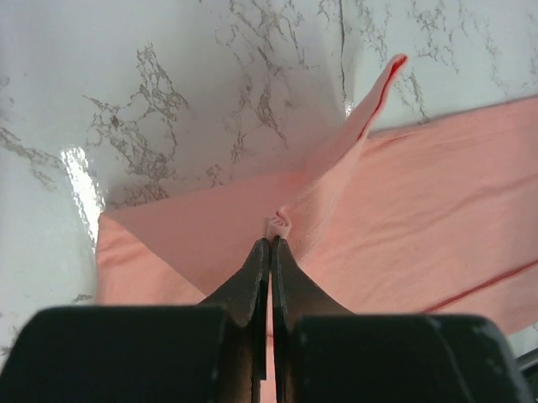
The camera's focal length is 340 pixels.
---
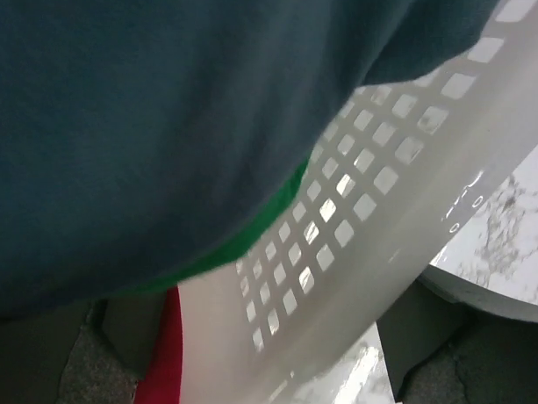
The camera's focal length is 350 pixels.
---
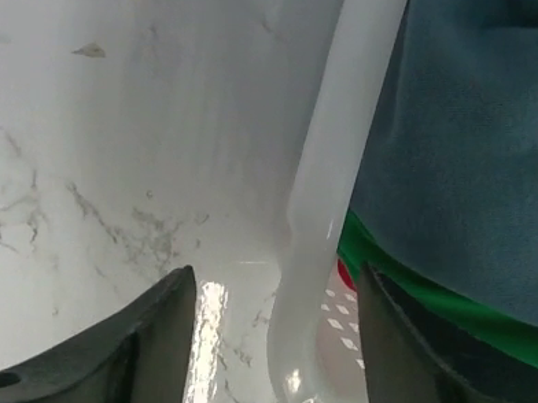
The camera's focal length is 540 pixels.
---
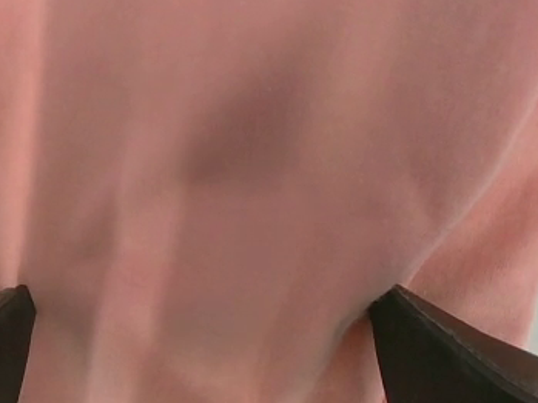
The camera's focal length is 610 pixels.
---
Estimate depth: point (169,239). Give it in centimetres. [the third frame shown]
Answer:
Looking through the camera, point (169,239) is about 23.6cm away.
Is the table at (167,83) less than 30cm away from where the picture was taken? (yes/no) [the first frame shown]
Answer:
yes
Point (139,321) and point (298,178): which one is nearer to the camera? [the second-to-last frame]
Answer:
For point (139,321) versus point (298,178), closer to the camera is point (139,321).
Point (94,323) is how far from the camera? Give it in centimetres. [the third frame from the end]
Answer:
The distance between the lens and point (94,323) is 8.5cm.
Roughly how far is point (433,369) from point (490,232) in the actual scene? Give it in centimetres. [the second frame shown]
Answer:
The Euclidean distance from point (433,369) to point (490,232) measures 16.1cm.
